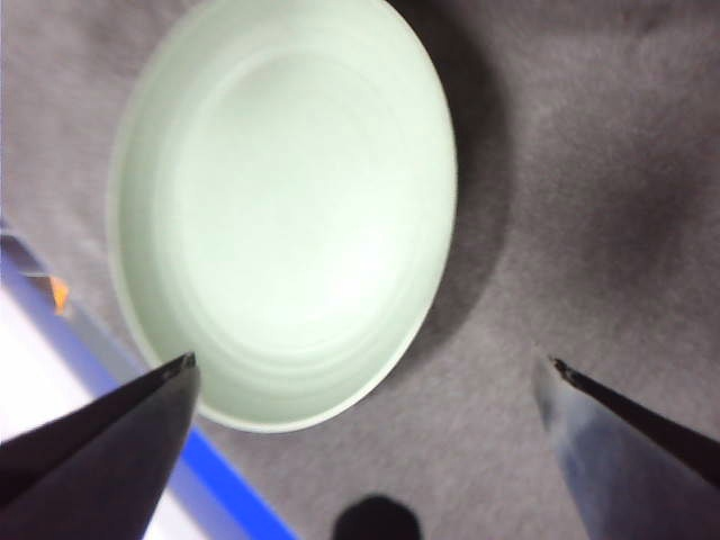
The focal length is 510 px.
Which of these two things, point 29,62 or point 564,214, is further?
point 29,62

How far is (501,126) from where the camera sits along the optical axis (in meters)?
0.19

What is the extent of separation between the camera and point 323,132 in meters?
0.23

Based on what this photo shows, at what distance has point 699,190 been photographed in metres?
0.16

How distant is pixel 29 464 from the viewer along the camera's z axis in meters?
0.08

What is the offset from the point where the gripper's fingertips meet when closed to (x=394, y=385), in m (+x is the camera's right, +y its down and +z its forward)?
(0.011, 0.024, 0.082)

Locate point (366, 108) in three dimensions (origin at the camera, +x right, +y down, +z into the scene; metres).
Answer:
(-0.001, -0.068, 0.217)

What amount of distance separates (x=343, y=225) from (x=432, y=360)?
0.228 feet

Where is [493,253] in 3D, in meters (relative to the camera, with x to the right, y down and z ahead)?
(0.047, -0.006, 0.193)

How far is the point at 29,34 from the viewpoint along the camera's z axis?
38.1 centimetres

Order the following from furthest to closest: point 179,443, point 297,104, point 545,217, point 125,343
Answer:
1. point 125,343
2. point 297,104
3. point 545,217
4. point 179,443

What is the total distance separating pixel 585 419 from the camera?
10.8 centimetres

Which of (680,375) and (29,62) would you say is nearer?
(680,375)

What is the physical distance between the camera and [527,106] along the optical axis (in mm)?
187

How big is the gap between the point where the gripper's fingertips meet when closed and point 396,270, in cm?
7.4

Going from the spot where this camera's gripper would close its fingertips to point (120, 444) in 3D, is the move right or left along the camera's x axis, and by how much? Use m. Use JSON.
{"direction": "left", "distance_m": 0.046}

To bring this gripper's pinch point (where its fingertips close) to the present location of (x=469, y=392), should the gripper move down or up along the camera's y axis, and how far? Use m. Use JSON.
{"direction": "down", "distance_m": 0.022}

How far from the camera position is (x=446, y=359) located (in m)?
0.20

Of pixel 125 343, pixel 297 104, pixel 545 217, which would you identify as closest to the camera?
pixel 545 217

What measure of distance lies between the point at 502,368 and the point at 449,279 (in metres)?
0.04

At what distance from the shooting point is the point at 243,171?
258 mm

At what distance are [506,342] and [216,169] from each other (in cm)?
17.3

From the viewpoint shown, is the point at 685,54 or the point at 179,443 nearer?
the point at 179,443

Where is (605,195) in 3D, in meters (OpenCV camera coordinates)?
(0.081, -0.025, 0.173)

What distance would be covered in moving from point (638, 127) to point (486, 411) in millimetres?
114

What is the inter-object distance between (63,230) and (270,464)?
0.744 feet

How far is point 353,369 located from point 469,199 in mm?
82
